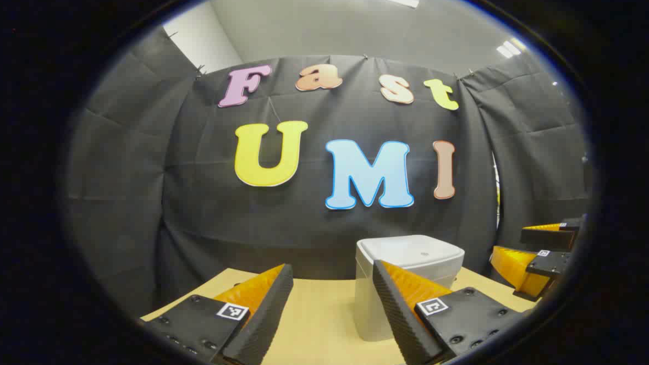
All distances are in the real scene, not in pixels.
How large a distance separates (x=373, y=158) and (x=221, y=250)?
3.070 ft

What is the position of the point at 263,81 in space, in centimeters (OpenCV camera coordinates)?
(-36.1, -68.0, 82.9)

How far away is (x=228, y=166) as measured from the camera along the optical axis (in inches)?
30.73

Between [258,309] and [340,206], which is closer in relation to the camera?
[258,309]

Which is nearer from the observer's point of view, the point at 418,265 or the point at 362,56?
the point at 418,265

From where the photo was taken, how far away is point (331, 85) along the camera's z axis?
0.820m

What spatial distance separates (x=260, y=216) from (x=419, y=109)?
104.0 cm

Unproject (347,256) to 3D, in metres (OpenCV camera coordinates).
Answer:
(0.108, 0.393, 0.746)

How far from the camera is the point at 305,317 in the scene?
16.57 inches

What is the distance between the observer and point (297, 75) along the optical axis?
0.828m

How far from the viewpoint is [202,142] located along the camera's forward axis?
79.5 cm

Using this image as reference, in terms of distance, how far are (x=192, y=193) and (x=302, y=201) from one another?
2.056ft

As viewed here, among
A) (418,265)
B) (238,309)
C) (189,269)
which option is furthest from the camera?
(189,269)

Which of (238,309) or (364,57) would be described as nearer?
(238,309)

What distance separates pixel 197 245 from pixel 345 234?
2.726ft

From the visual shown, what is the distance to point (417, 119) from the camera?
789 millimetres

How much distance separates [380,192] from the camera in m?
0.744

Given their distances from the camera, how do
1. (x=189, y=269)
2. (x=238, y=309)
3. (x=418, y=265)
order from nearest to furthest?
(x=238, y=309), (x=418, y=265), (x=189, y=269)

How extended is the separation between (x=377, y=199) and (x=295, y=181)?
373 mm

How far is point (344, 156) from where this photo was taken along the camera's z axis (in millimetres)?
755

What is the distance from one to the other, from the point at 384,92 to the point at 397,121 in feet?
0.708

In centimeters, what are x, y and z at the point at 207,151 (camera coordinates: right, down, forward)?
(-63.3, -19.6, 78.9)

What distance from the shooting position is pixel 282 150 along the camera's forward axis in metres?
0.782
